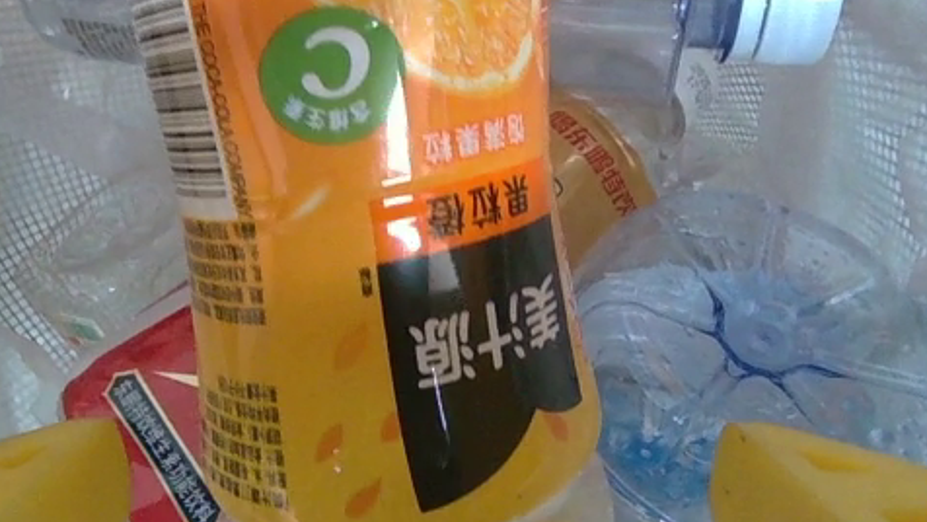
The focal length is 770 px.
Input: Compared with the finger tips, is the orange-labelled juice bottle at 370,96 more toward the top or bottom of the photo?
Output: top
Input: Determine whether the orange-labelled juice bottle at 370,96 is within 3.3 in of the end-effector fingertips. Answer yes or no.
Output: yes
